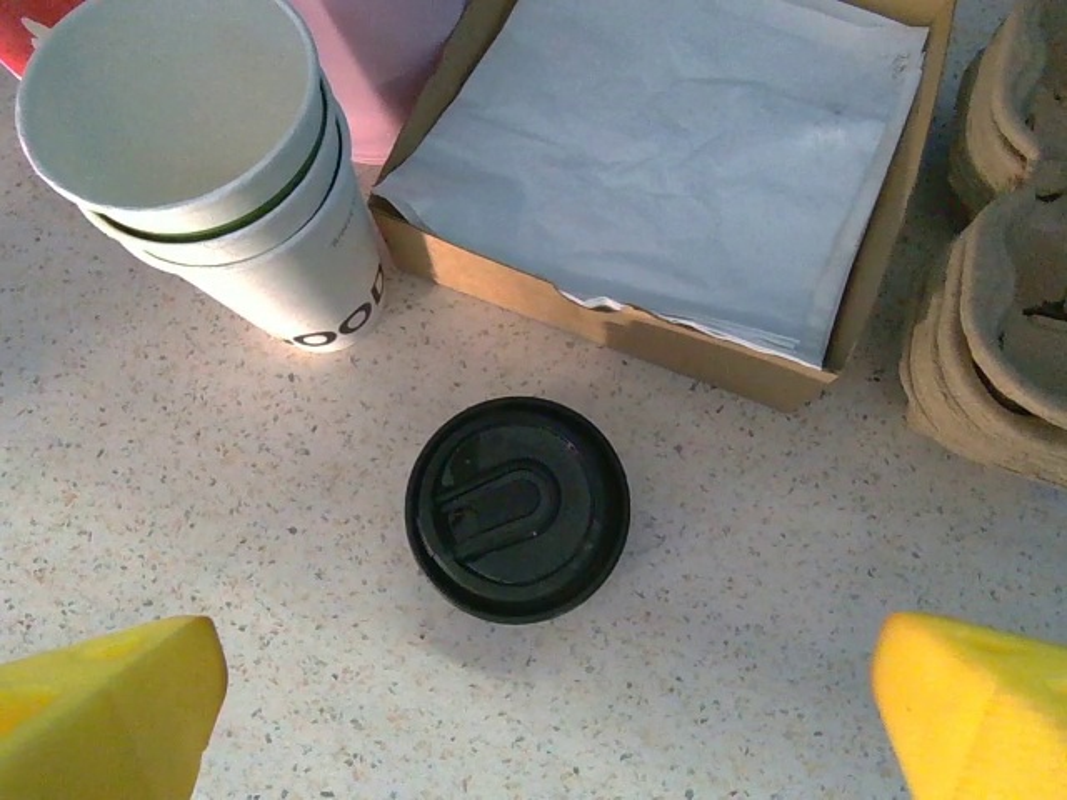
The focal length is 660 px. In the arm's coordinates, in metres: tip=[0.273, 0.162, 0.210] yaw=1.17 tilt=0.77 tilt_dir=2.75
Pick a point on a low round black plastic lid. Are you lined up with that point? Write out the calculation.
Low round black plastic lid: pixel (519, 509)
Spot straight below the gripper: (550, 629)
Gap right in the image ≈ -0.011 m
Gap up in the image ≈ 0.044 m
Image right, in the arm's axes = (cos(yaw), sin(yaw)) = (cos(1.17), sin(1.17)) = (0.390, 0.921)
Image up, in the arm's axes = (-sin(yaw), cos(yaw)) = (-0.921, 0.390)
Move = gap right · image right + gap up · image up = -0.011 · (0.390, 0.921) + 0.044 · (-0.921, 0.390) = (-0.045, 0.007) m
Target = tip + move = (0.273, 0.162) + (-0.045, 0.007) = (0.228, 0.169) m
Distance to move = √((-0.045)² + 0.007²) = 0.046 m
Lined up (within 0.02 m)? 0.046 ≥ 0.02, so no
